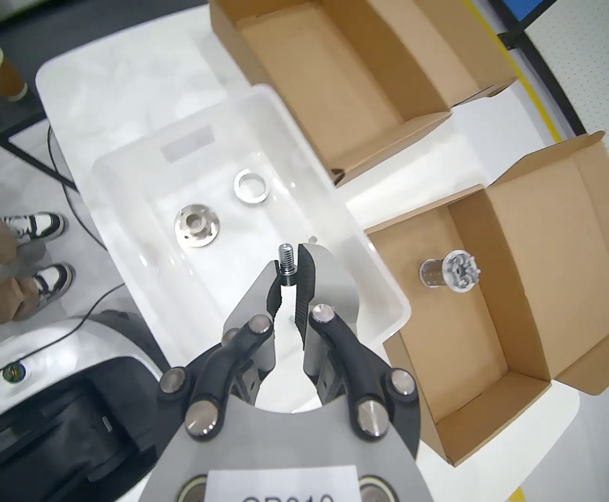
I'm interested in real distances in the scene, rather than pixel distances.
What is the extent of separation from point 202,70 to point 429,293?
481 millimetres

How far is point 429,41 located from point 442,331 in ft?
1.67

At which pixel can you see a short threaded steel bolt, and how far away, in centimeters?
(285, 259), 11.5 centimeters

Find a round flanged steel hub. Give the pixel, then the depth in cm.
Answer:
[197, 226], 29.8 cm

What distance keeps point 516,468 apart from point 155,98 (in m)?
0.85

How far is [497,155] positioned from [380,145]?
28.6 cm

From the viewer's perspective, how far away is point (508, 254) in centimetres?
30.9

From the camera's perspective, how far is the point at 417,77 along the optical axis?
12.64 inches

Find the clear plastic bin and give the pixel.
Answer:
(142, 214)

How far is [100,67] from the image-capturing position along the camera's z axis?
30.0cm

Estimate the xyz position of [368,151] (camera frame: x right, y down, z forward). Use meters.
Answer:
(0.101, -0.137, 0.306)

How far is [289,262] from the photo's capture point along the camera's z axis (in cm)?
11.6

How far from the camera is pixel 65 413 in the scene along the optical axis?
49.0 centimetres

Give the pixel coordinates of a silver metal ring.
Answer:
(237, 187)

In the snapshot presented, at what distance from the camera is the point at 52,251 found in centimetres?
78.3

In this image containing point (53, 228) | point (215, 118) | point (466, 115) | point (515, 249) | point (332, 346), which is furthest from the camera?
point (53, 228)

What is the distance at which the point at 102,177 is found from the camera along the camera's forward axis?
0.23m

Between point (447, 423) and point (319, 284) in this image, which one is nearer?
point (319, 284)

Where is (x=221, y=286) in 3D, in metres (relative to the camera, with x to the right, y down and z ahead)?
(-0.097, 0.046, 0.299)

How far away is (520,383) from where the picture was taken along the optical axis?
1.068ft

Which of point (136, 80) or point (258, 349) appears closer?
point (258, 349)
